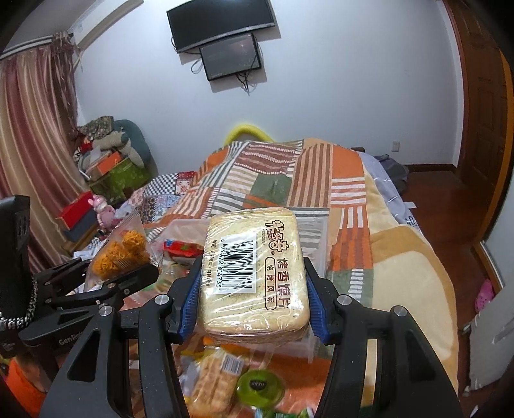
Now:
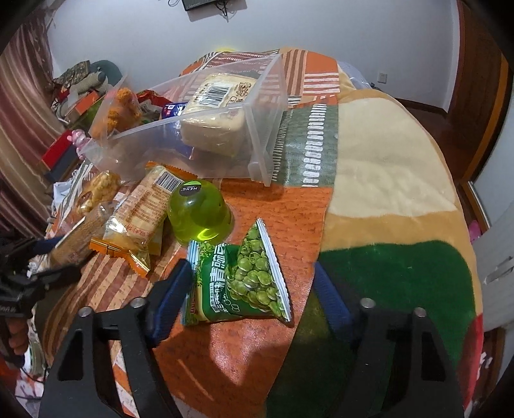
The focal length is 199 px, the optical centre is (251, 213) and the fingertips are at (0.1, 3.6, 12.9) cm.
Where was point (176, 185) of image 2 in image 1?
[237, 366]
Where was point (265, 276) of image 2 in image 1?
out of view
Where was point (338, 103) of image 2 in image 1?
[372, 260]
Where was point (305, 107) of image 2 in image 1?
[342, 269]
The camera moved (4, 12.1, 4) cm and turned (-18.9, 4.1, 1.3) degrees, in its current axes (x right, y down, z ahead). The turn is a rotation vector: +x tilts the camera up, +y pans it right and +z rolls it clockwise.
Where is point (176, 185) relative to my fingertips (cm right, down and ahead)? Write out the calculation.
Same point in image 1: (237, 366)
Lens distortion: too large to triangulate
Depth ≈ 15.9 cm
Right of the camera ≈ -6.4 cm
Down from the camera ≈ -2.4 cm
From the fingertips = (right, down, depth) − fingertips = (-6.4, -2.4, 15.9) − (0.1, 3.6, 12.9) = (-6.5, -6.0, 3.0) cm
Is that point where the fingertips would close? no
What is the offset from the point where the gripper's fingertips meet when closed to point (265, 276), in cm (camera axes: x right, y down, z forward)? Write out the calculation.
Same point in image 1: out of view, so can't triangulate
Depth ≈ 9.4 cm
Right of the camera = (x − centre x) × depth ÷ focal length = (265 − 251) × 9.4 ÷ 199 = 0.7 cm
Down from the camera = (y − centre y) × depth ÷ focal length = (276 − 213) × 9.4 ÷ 199 = 3.0 cm
From the fingertips = (right, down, depth) − fingertips = (0.7, 3.0, 9.4) − (0.1, 3.6, 12.9) = (0.6, -0.6, -3.5) cm
Is that point where the fingertips would close? maybe
